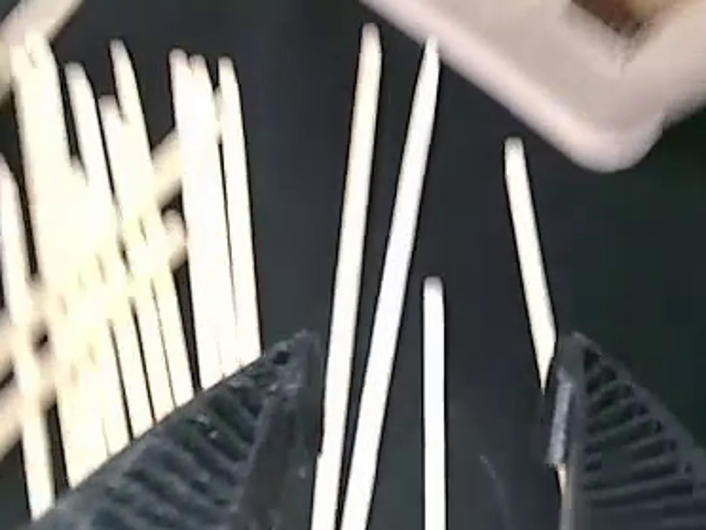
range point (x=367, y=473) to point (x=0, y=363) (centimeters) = 11.0
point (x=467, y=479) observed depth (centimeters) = 26.0
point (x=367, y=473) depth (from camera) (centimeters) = 25.7
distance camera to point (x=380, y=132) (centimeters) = 26.7
